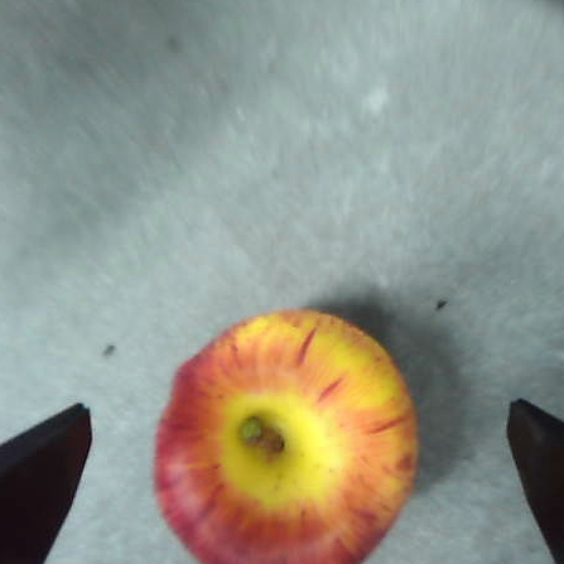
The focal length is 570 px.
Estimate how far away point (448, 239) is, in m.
0.199
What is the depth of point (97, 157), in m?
0.225
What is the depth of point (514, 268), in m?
0.195
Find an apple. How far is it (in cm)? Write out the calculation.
Position in the image: (287, 448)
Edges: (155, 447), (417, 447)
Apparent size = 417 - 155 = 262 px
Physical size ≈ 6.6 cm
Depth = focal length × physical size / apparent size = 570 × 6.6 / 262 = 14.4 cm
